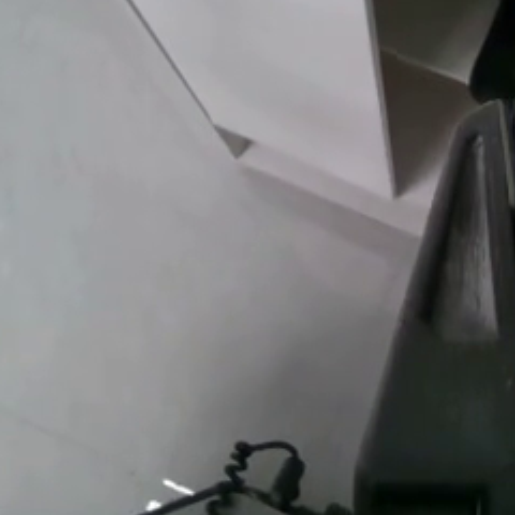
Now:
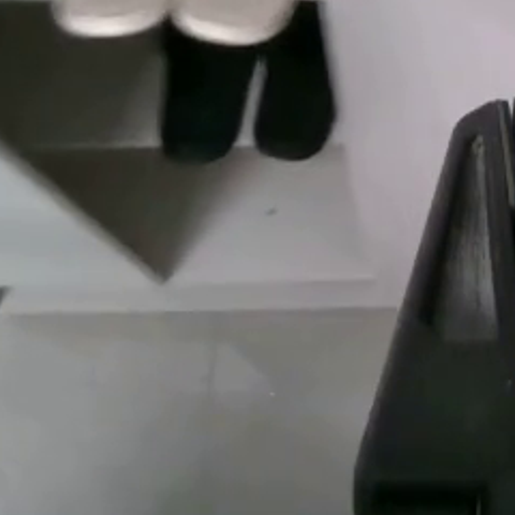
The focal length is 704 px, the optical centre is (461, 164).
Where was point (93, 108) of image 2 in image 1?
[418, 27]
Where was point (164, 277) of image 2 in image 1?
[398, 193]
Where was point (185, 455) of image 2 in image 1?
[355, 353]
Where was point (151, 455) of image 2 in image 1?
[327, 340]
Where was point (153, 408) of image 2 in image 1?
[342, 300]
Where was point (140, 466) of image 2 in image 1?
[315, 345]
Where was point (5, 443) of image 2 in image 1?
[217, 275]
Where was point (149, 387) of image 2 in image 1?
[345, 280]
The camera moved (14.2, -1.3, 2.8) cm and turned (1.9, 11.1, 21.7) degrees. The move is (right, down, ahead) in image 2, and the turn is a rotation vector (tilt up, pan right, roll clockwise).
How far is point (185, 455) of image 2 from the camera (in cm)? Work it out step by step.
Same point in image 1: (355, 353)
Lens distortion: small
Corrected for the turn = (355, 353) rotated by (-1.9, -11.1, -21.7) degrees = (299, 439)
Disparity in x = 299 − 185 = 114 px
Pixels from centre = 299 − 461 = -162 px
Depth = (focal length × move right − pixels from centre × move ahead) ÷ disparity = (704 × 14.2 − (-162) × 2.8) ÷ 114 = (9996.8 − (-453.6)) ÷ 114 = 10450.4 ÷ 114 = 91.7 cm
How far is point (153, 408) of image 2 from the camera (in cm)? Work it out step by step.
Same point in image 1: (342, 300)
Lens distortion: small
Corrected for the turn = (342, 300) rotated by (-1.9, -11.1, -21.7) degrees = (265, 393)
Disparity in x = 265 − 153 = 112 px
Pixels from centre = 265 − 461 = -196 px
Depth = (focal length × move right − pixels from centre × move ahead) ÷ disparity = (704 × 14.2 − (-196) × 2.8) ÷ 112 = (9996.8 − (-548.8)) ÷ 112 = 10545.6 ÷ 112 = 94.2 cm
